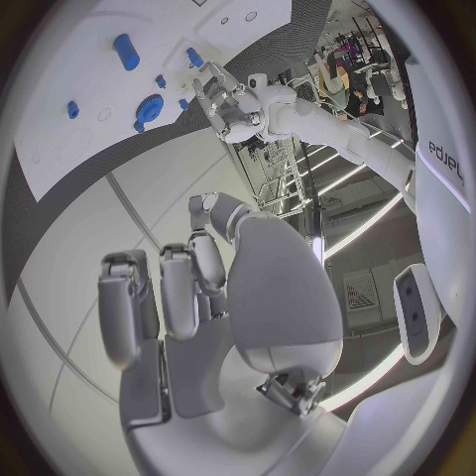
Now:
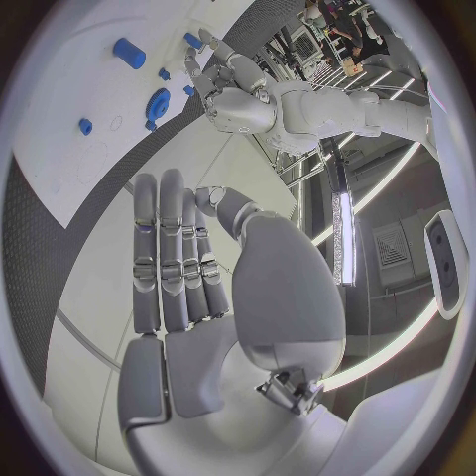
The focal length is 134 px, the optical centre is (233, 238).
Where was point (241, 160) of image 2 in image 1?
[225, 185]
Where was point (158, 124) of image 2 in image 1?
[146, 127]
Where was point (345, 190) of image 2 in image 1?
[319, 235]
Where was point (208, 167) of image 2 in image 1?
[192, 183]
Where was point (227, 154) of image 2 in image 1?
[212, 175]
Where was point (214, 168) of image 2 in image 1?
[197, 186]
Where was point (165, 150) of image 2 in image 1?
[153, 153]
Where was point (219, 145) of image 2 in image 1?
[206, 165]
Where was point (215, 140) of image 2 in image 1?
[203, 159]
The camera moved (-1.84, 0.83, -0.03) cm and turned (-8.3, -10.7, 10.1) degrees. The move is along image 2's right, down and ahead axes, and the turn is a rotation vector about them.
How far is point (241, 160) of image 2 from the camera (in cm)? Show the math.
Same point in image 1: (225, 185)
Lens distortion: too large to triangulate
Depth ≈ 145.5 cm
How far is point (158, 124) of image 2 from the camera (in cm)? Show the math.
Same point in image 1: (146, 127)
Lens distortion: too large to triangulate
Depth ≈ 25.8 cm
